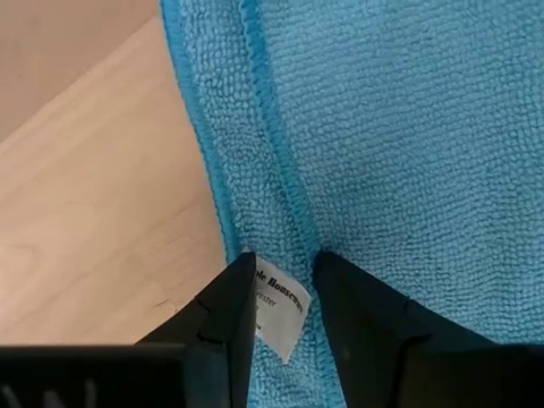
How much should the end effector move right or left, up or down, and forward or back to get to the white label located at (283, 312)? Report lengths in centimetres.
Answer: left by 0.0, down by 1.1, back by 0.4
